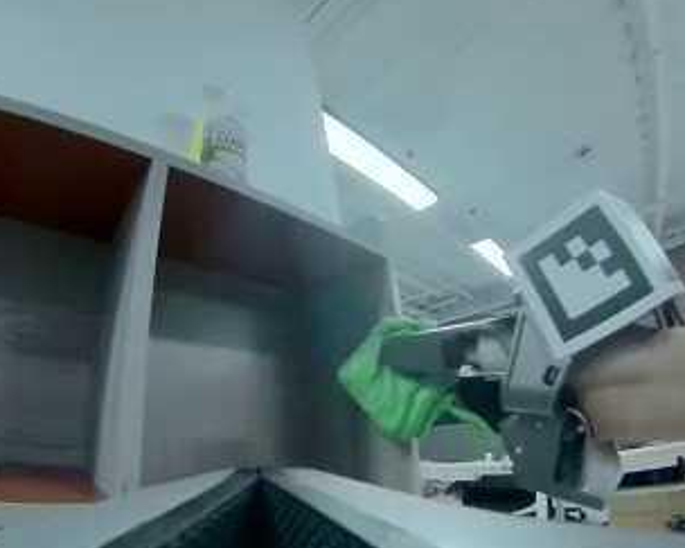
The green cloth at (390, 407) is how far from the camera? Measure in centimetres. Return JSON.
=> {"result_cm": 27.1}
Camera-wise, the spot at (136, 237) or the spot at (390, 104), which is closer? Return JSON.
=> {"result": "spot at (136, 237)"}
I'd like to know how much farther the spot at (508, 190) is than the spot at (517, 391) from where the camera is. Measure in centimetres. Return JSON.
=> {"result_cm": 292.8}
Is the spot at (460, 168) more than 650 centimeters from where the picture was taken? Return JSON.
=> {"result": false}
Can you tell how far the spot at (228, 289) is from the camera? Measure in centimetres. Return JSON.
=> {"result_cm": 35.9}
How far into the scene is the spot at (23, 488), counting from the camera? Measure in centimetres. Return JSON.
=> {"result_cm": 10.1}
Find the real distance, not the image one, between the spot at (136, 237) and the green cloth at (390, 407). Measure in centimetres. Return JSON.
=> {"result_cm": 22.9}
